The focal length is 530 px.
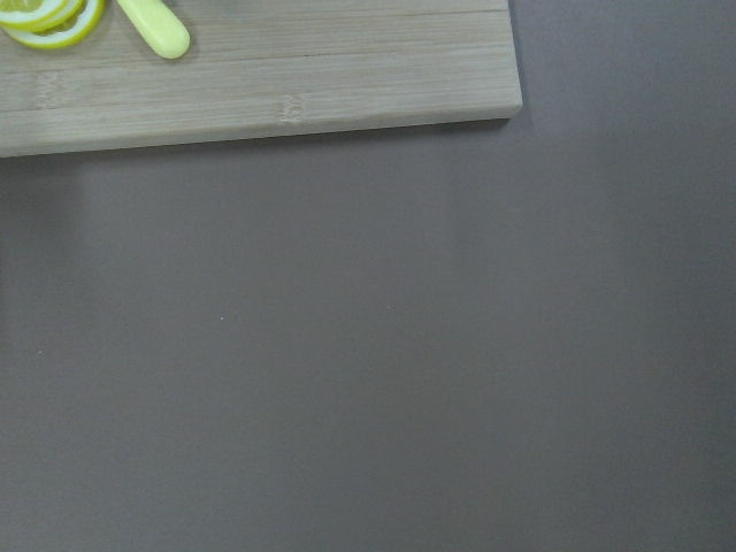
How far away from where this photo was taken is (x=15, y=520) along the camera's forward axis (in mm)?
289

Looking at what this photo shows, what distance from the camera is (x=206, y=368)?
309 mm

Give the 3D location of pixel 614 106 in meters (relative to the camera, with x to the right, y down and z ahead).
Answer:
(0.164, -0.115, 0.356)

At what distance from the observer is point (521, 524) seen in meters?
0.324

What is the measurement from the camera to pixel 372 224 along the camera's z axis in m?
0.328

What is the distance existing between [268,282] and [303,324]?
0.033m

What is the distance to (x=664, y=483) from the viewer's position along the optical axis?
1.108ft

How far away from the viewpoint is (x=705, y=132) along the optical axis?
0.363m

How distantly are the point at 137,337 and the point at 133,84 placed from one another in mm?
144

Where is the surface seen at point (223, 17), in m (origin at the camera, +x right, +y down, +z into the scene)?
(-0.085, -0.153, 0.313)

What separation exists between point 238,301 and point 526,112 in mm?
219

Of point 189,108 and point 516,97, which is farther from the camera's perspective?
point 516,97

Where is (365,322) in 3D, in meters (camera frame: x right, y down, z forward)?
(-0.002, 0.026, 0.323)

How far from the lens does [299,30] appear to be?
318 mm

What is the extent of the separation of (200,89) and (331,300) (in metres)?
0.144

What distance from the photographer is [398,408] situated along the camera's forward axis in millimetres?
321

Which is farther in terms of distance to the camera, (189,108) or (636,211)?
(636,211)

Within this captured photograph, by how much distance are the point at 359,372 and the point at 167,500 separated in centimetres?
12.9

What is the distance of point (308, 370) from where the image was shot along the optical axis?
0.316 meters

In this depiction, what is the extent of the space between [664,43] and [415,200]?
21.0cm
